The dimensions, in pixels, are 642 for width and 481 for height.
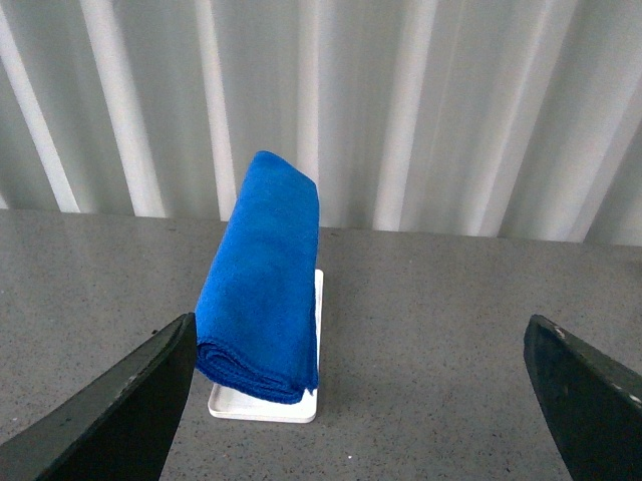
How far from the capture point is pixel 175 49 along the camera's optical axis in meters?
0.590

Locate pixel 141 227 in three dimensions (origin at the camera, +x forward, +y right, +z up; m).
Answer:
(0.697, -0.312, 0.032)

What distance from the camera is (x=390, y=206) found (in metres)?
0.689

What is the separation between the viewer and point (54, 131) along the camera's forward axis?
2.107ft

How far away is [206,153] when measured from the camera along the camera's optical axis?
67.5 centimetres

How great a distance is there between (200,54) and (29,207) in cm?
47.6

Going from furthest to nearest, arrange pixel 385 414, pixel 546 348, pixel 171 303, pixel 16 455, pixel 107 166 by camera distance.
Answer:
1. pixel 107 166
2. pixel 171 303
3. pixel 385 414
4. pixel 546 348
5. pixel 16 455

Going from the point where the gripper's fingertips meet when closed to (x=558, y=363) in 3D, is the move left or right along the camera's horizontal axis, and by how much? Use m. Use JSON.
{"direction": "right", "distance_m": 0.043}

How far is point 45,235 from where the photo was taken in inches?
26.00

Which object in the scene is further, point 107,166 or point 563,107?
point 107,166

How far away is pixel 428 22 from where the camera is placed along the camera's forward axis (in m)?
0.525

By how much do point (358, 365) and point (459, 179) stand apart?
392 mm

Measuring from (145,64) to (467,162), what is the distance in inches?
20.74

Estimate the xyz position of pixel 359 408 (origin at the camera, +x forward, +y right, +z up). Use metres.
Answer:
(0.399, 0.039, -0.162)

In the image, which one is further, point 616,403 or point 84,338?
point 84,338

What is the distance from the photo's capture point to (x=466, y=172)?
67.2 cm

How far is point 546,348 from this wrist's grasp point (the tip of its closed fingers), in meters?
0.044

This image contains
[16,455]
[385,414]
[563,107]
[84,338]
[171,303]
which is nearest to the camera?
[16,455]

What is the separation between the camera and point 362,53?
1.881 feet

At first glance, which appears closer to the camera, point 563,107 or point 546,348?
point 546,348

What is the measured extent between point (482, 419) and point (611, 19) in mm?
546

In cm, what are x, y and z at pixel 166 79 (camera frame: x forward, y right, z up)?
(61.6, -23.9, 25.8)

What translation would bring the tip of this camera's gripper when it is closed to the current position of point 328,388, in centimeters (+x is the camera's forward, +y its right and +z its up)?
(31.7, -0.1, -12.7)

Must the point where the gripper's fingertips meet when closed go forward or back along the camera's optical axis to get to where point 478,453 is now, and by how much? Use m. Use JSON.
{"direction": "forward", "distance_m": 0.261}

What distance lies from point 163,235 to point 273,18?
38.1 centimetres

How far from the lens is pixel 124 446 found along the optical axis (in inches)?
2.76

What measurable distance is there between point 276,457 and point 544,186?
2.004 ft
